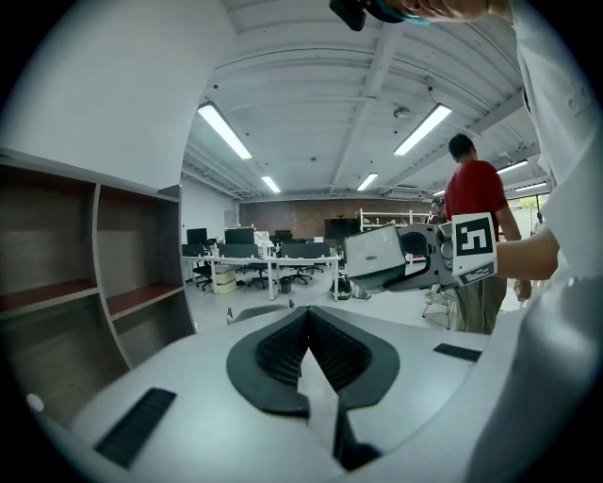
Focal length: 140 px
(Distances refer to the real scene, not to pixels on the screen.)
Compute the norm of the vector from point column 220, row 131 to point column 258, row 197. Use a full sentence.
The straight-line distance between point column 220, row 131 and point column 258, row 197 is 386.7 cm.
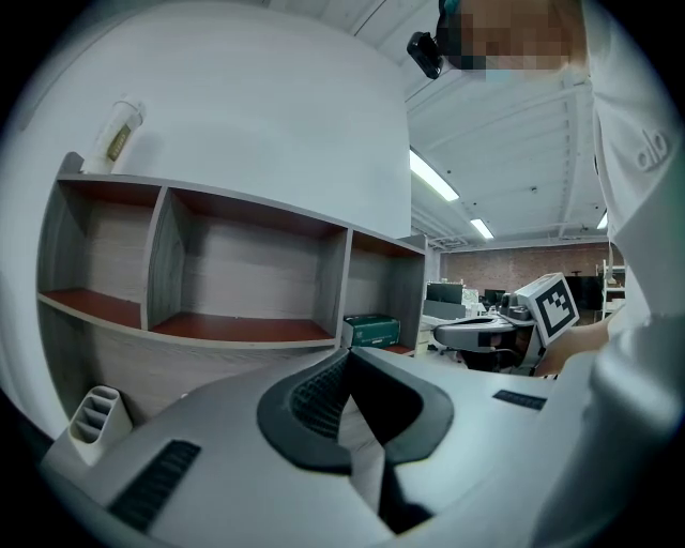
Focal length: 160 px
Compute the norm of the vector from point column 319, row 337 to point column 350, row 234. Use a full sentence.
The straight-line distance between point column 319, row 337 and point column 350, row 234 is 19.8 cm.
